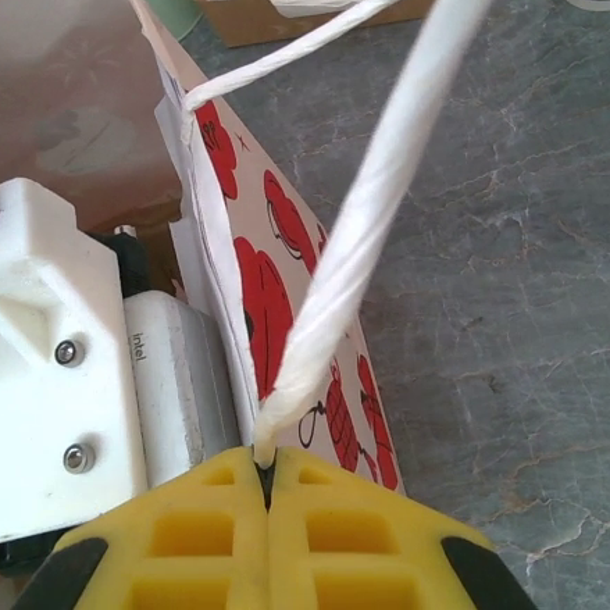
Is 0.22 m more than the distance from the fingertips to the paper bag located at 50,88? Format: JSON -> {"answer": true}
